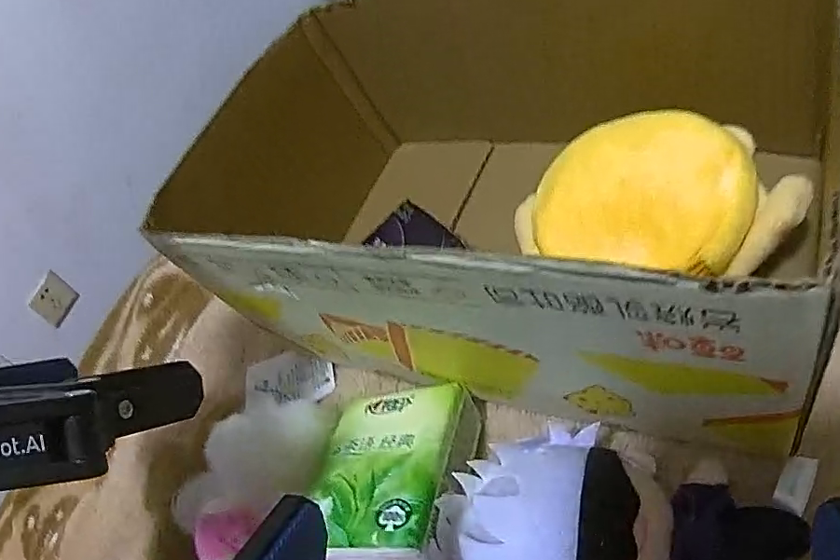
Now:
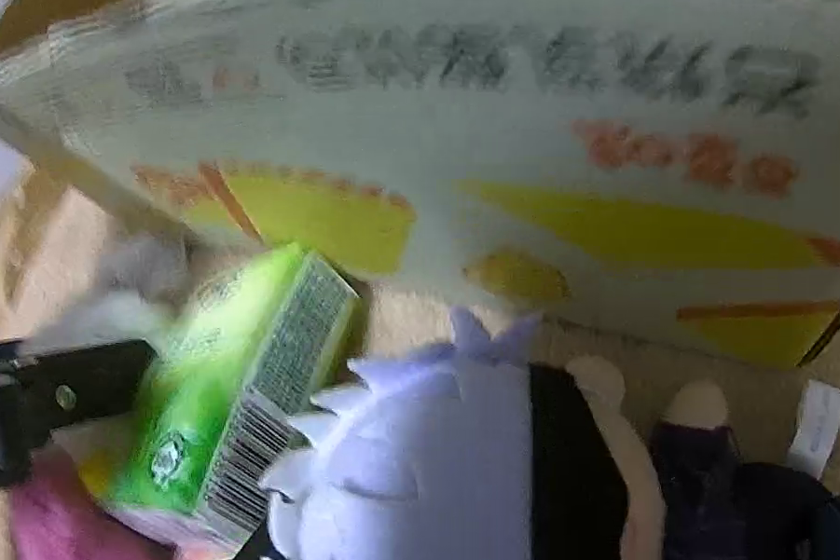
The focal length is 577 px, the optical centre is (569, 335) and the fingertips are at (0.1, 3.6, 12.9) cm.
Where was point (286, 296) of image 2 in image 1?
[457, 413]
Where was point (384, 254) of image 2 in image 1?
[511, 386]
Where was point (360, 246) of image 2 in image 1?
[495, 380]
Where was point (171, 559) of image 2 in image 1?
out of view
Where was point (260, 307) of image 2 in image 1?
[442, 420]
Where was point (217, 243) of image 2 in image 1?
[364, 365]
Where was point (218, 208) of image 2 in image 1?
[386, 346]
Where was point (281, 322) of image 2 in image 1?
[456, 429]
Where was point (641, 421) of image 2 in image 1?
[671, 484]
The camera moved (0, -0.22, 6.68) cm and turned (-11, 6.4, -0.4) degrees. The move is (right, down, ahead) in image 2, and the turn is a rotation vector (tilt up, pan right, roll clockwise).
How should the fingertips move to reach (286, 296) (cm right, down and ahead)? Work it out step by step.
Match in image 1: (457, 413)
Lens distortion: too large to triangulate
Estimated depth ≈ 12.8 cm
Right of the camera ≈ -6.9 cm
Down from the camera ≈ -0.9 cm
From the fingertips = (right, down, depth) − fingertips = (-6.9, -0.9, 12.8) − (0.1, 3.6, 12.9) = (-7.0, -4.5, -0.1) cm
Would the fingertips close on that exact spot? no
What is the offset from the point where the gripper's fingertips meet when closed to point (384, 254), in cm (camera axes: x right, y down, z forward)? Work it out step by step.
Match in image 1: (511, 386)
Lens distortion: too large to triangulate
Estimated depth ≈ 12.4 cm
Right of the camera = (x − centre x) × depth / focal length = (384 − 569) × 12.4 / 577 = -4.0 cm
Down from the camera = (y − centre y) × depth / focal length = (254 − 335) × 12.4 / 577 = -1.7 cm
From the fingertips = (right, down, depth) − fingertips = (-4.0, -1.7, 12.4) − (0.1, 3.6, 12.9) = (-4.1, -5.3, -0.5) cm
Would the fingertips close on that exact spot? no
